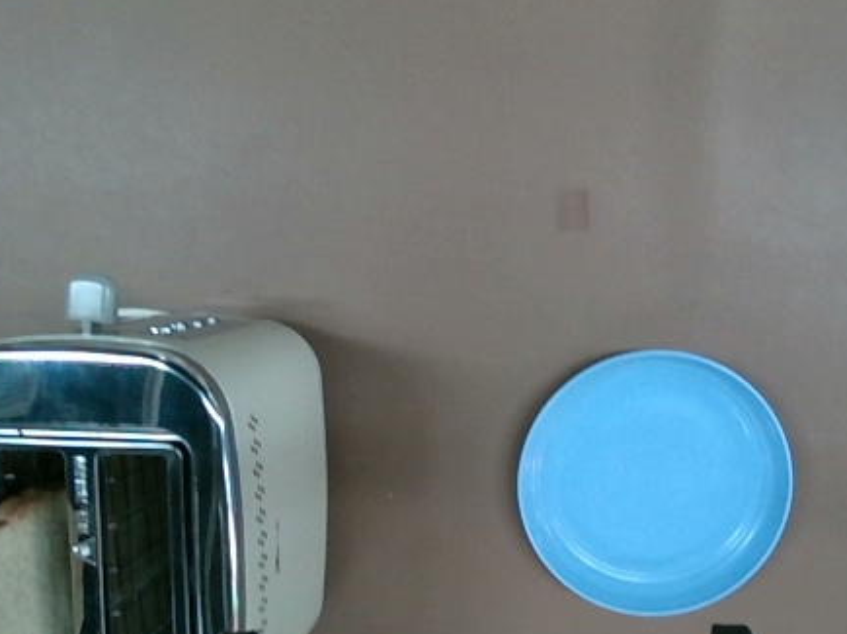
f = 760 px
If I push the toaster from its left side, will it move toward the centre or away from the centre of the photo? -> Toward the centre
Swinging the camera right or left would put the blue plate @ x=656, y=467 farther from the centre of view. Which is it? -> Left
